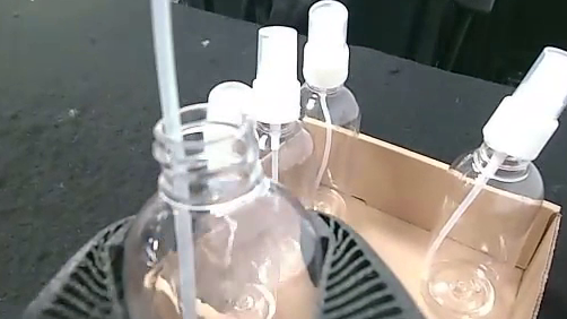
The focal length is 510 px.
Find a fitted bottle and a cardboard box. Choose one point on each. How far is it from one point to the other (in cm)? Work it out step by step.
Fitted bottle: pixel (253, 284), depth ≈ 10.6 cm
Cardboard box: pixel (399, 184), depth ≈ 30.5 cm
Offset in the image plane ≈ 8.8 cm
Depth offset = 30.5 − 10.6 = 19.9 cm
Total distance = √(offset in the image plane² + depth offset²) = √(8.8² + 19.9²) = 21.8 cm
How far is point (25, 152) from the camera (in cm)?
37.1
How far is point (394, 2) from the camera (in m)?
0.580
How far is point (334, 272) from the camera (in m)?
0.101
